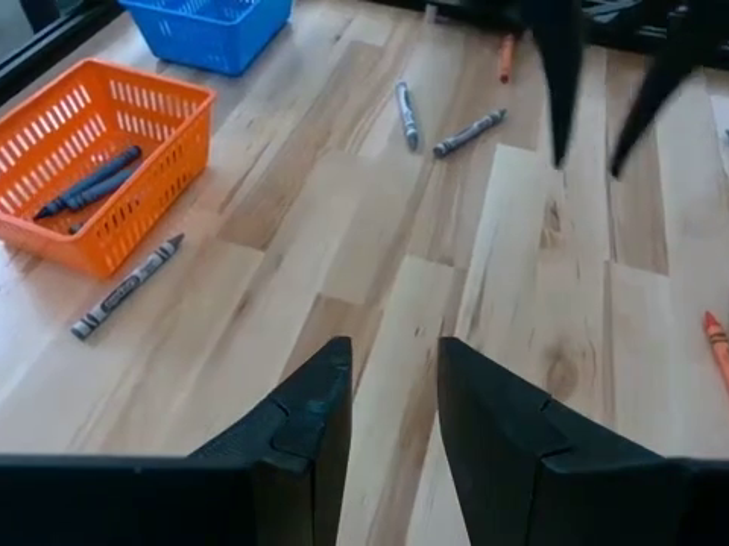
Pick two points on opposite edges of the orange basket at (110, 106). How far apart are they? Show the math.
Physical size ≈ 11.8 cm
Edge pixels: (23, 103), (158, 219)
Apparent size = √((158 - 23)² + (219 - 103)²) = 178 px
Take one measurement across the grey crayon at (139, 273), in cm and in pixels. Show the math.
Physical size ≈ 9.0 cm
Edge pixels: (75, 336), (181, 234)
Apparent size = √((181 - 75)² + (336 - 234)²) = 147 px
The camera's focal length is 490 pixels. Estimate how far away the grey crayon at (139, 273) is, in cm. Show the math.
Distance from the camera = focal length × physical size / apparent size = 490 × 9.0 / 147 = 30.0 cm
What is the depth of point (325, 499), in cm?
6.7
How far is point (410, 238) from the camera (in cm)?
34.4
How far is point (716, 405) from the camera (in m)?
0.277
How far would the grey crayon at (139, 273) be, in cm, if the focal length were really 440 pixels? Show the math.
Distance from the camera = focal length × physical size / apparent size = 440 × 9.0 / 147 = 26.9 cm
